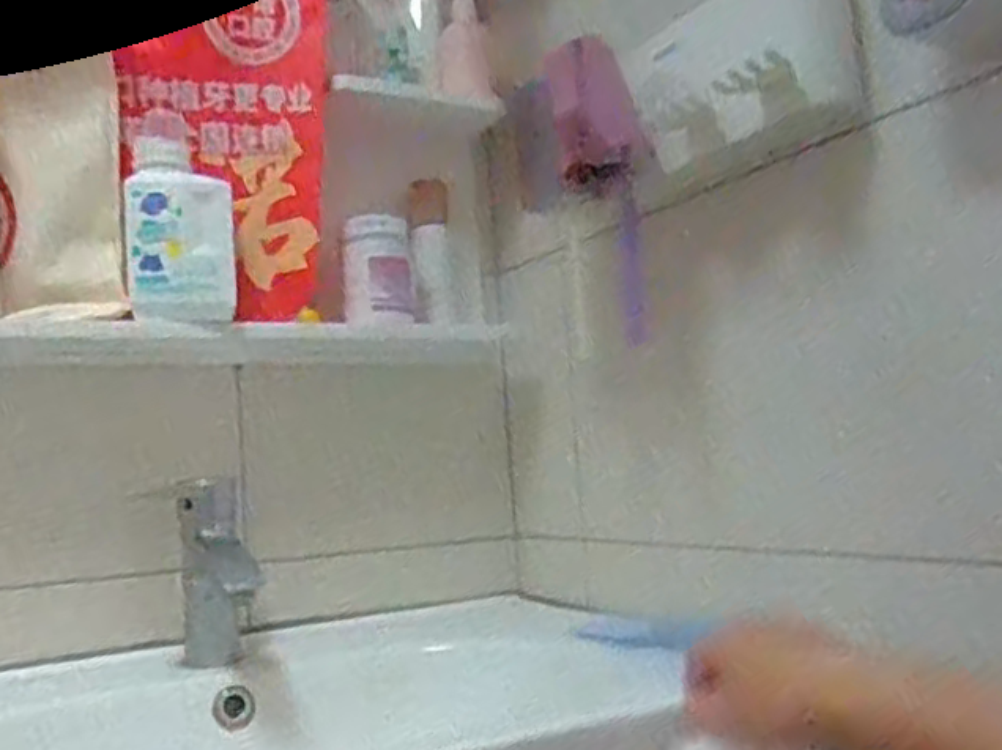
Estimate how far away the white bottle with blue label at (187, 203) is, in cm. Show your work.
Edge pixels: (169, 110), (180, 321)
Physical span ≈ 17.7 cm
Span in the image = √((180 - 169)² + (321 - 110)²) = 211 px
Focal length ≈ 990 px
Distance = focal length × physical span / span in the image = 990 × 17.7 / 211 = 83.0 cm
